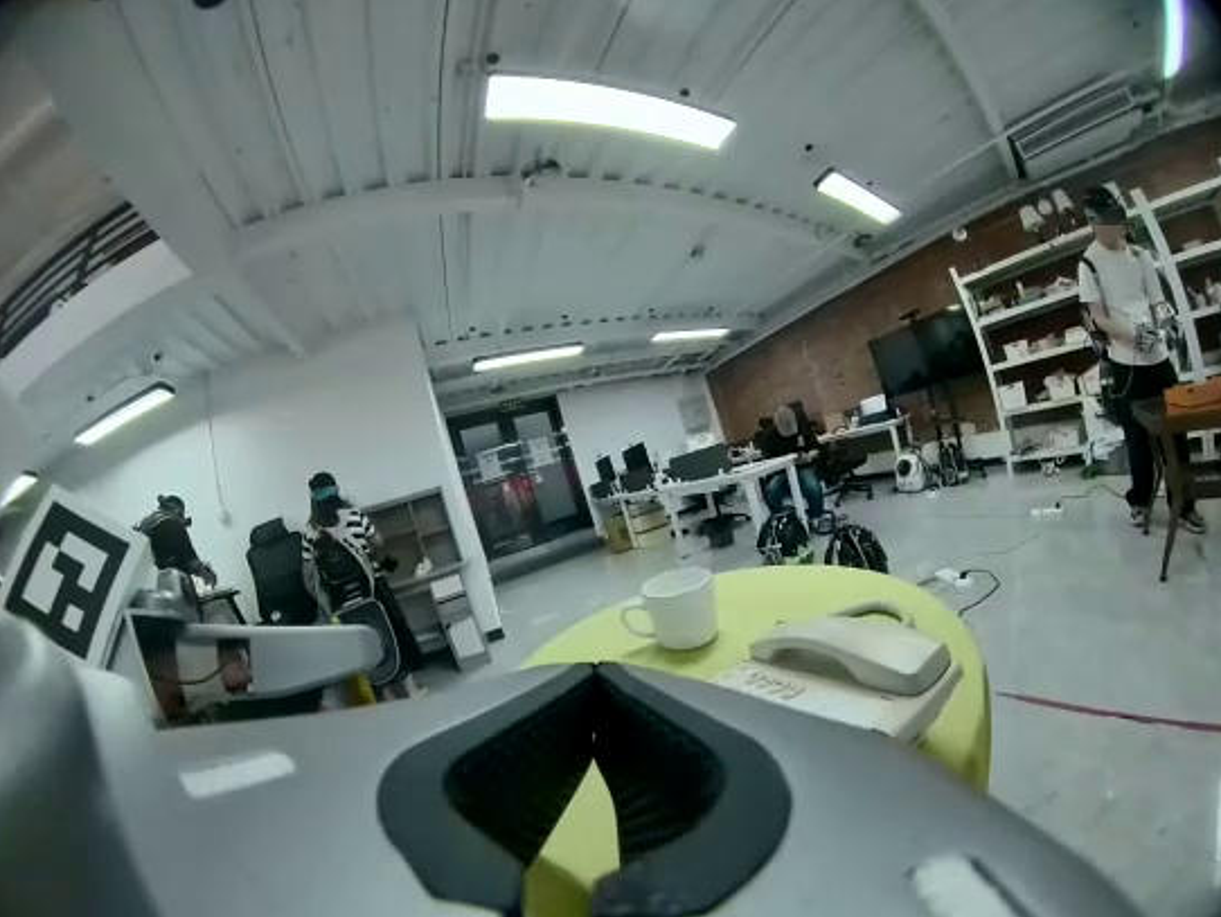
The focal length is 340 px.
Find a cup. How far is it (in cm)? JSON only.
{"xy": [679, 604], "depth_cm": 41.7}
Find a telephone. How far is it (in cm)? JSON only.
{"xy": [866, 672], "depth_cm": 17.9}
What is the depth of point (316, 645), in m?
0.121
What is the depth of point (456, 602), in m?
2.035
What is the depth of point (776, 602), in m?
0.470
